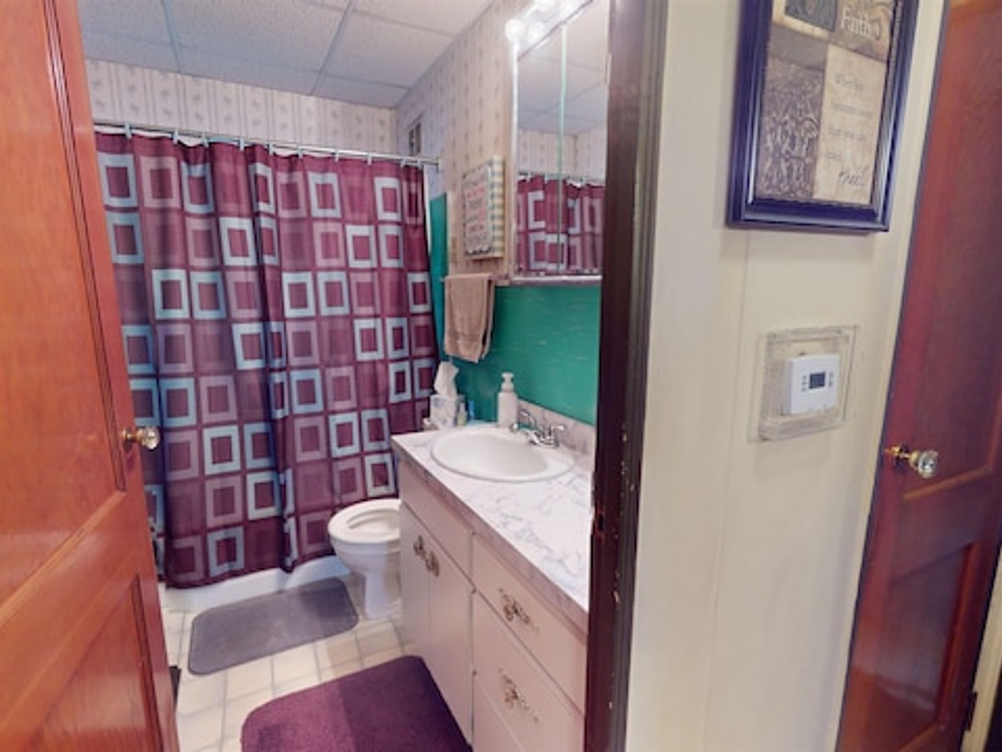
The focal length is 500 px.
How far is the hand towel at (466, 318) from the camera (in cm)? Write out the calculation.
Opposite edges: (469, 273), (469, 362)
Physical size: about 35.4 cm
Size in pixels = 362 - 273 = 89 px
Depth = focal length * physical size / size in pixels = 500 * 35.4 / 89 = 198.9 cm
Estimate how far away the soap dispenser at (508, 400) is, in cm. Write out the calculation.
Opposite edges: (507, 371), (507, 428)
Physical size: about 20.7 cm
Size in pixels = 428 - 371 = 57 px
Depth = focal length * physical size / size in pixels = 500 * 20.7 / 57 = 181.6 cm
